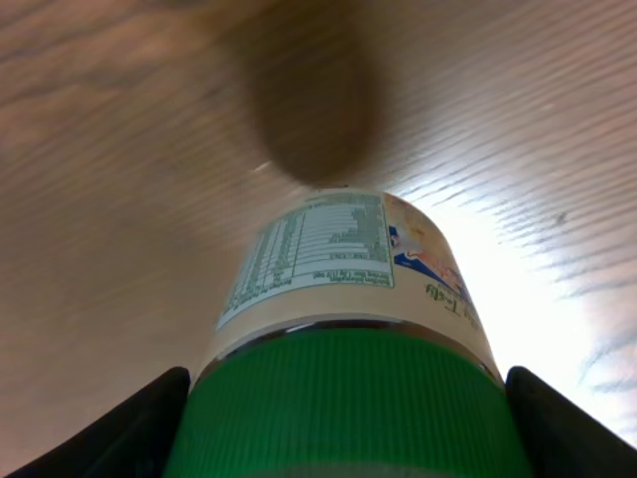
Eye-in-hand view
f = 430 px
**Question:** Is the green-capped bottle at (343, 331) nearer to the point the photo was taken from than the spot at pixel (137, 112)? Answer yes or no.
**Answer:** yes

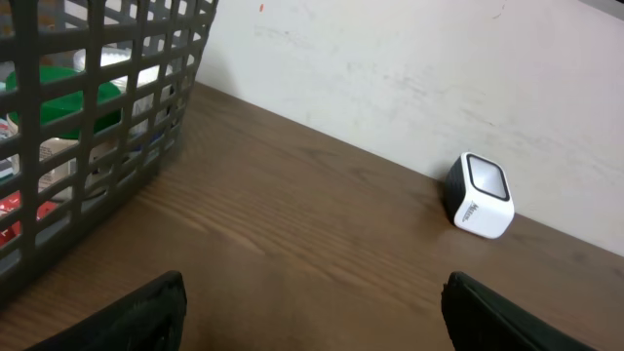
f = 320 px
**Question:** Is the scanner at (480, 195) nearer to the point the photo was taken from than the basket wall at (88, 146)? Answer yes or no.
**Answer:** no

